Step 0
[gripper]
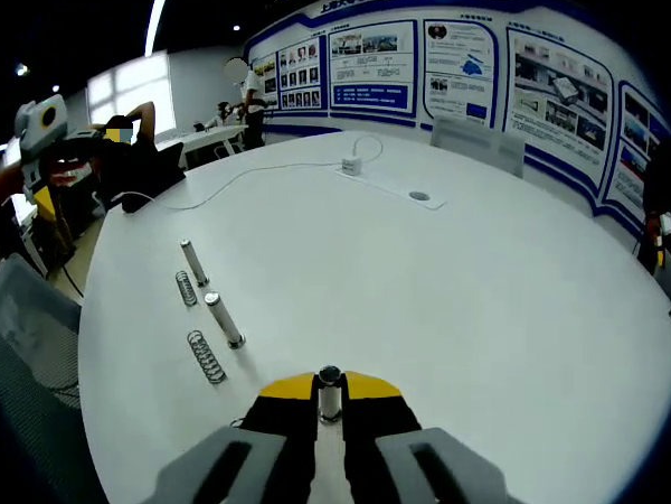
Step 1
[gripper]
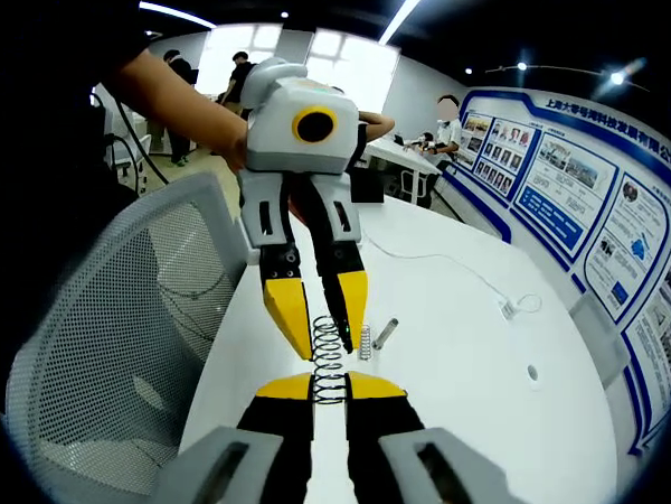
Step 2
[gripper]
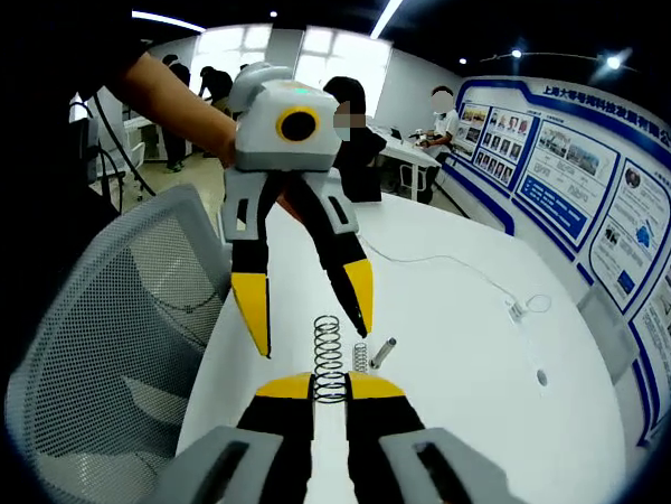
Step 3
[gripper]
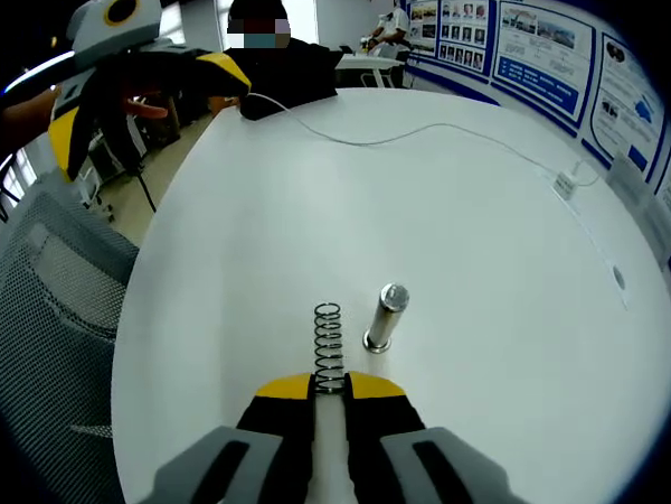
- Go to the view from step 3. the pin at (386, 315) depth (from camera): 8.9 cm
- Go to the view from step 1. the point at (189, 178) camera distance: 26.6 cm
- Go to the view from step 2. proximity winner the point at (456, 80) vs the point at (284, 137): the point at (284, 137)
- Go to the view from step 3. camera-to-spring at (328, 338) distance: 13.4 cm
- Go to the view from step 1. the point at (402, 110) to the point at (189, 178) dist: 468.7 cm
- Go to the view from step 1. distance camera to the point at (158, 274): 22.9 cm
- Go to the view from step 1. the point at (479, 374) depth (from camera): 30.2 cm
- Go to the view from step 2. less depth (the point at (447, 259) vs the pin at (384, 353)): the pin at (384, 353)
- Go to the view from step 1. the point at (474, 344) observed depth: 35.8 cm
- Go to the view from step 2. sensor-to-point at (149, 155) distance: 267.9 cm
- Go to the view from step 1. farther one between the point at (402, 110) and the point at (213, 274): the point at (402, 110)
